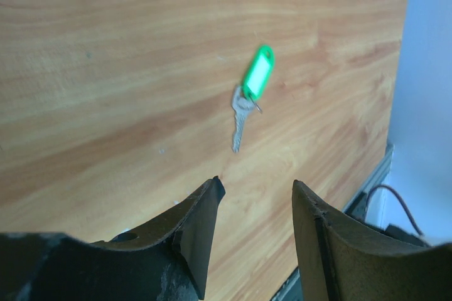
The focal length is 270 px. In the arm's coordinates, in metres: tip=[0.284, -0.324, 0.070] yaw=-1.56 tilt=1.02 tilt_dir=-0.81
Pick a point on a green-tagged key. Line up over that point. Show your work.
Green-tagged key: at (258, 74)
Spot straight below the gripper: (187, 162)
Error right in the image ≈ 0.066 m
Error up in the image ≈ 0.059 m
Image right, in the arm's axes = (cos(yaw), sin(yaw)) = (cos(-1.56), sin(-1.56)) = (0.011, -1.000)
Image up, in the arm's axes = (-sin(yaw), cos(yaw)) = (1.000, 0.011)
Move = error right × image right + error up × image up = 0.066 × (0.011, -1.000) + 0.059 × (1.000, 0.011) = (0.060, -0.065) m
Goal = tip + move = (0.284, -0.324) + (0.060, -0.065) = (0.344, -0.389) m
Distance to move = √(0.060² + (-0.065)²) = 0.088 m
Lined up before moving (within 0.02 m)? 0.088 ≥ 0.02, so no
